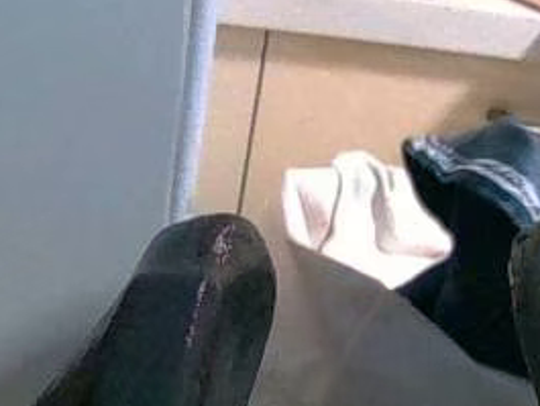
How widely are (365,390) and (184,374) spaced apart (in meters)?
0.269

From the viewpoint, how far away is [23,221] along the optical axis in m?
0.361

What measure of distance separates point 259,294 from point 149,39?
0.805 ft

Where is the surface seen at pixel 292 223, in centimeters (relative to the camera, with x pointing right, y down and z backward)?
(1.0, 0.9, -36.8)

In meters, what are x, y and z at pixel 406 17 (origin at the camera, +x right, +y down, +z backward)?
(0.101, -0.137, -0.602)

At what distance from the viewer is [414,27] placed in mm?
607

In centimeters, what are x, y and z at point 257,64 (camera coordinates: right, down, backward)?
(-0.9, -10.2, -60.5)

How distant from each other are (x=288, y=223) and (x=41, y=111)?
0.114 m

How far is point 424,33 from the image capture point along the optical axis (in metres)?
0.612

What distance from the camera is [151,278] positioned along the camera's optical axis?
8.1 centimetres

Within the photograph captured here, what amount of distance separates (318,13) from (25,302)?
309 mm

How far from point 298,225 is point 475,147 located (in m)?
0.107

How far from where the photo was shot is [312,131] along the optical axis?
64.3cm

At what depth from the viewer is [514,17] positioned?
0.613 m

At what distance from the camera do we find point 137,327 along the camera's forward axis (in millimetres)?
72

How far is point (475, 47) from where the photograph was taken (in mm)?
625

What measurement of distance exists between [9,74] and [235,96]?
30.1cm

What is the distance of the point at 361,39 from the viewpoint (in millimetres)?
606
